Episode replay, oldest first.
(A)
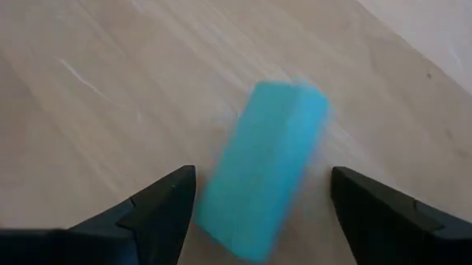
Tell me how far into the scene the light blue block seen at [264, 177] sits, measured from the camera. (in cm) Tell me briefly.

Estimated at 9.5 centimeters.

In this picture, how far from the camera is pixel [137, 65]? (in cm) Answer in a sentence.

Its depth is about 12.2 centimeters.

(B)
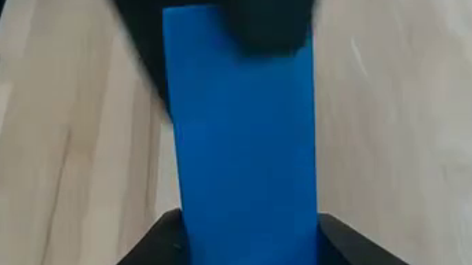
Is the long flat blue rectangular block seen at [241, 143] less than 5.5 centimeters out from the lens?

no

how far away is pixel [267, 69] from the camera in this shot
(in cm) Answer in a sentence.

Its depth is about 9.2 centimeters.

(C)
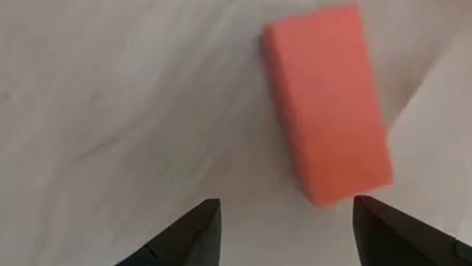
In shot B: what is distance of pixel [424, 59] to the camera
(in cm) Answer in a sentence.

That's 22.3 centimeters.

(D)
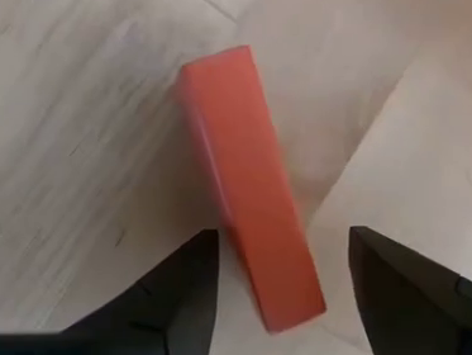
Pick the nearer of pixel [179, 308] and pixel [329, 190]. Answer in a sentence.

It looks like pixel [179, 308] is nearer.

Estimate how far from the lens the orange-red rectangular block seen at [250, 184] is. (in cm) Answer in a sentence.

It's about 8.7 centimeters away.

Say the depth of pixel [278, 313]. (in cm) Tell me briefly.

Looks like 9.0 centimeters.

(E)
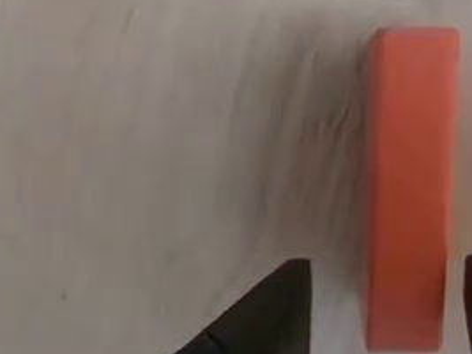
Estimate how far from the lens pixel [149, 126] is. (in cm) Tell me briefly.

13.2 centimeters.

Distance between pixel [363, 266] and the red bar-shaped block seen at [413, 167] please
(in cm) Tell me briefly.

~3.6 centimeters

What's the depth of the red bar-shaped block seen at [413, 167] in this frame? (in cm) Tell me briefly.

Somewhere near 10.1 centimeters.

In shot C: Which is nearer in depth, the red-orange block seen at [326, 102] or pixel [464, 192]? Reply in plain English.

The red-orange block seen at [326, 102], by the look of it.

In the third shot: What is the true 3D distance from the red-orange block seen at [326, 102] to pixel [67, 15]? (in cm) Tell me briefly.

roughly 8.5 centimeters

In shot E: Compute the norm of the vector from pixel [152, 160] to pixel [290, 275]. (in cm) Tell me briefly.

About 5.0 centimeters.

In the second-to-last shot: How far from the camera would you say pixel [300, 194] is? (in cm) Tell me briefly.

Depth: 11.5 centimeters.

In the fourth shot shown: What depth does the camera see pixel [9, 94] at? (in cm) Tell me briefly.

Somewhere near 9.7 centimeters.

